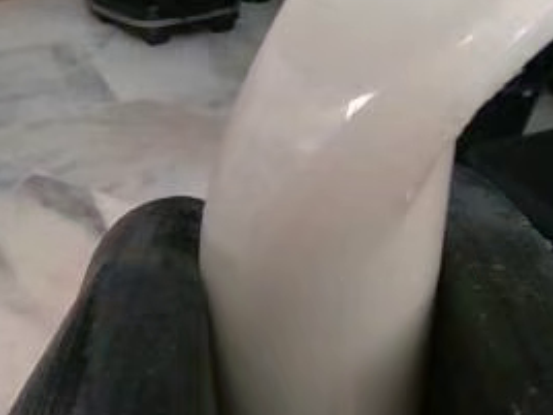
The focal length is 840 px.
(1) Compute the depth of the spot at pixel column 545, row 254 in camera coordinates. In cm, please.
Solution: 7.2 cm.
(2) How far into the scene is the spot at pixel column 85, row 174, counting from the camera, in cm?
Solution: 134.8 cm.
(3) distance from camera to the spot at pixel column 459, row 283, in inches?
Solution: 2.7 in.
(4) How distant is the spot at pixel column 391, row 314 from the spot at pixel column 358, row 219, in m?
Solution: 0.010 m.
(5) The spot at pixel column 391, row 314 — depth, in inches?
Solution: 2.6 in.
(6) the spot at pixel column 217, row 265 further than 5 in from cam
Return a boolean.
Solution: False
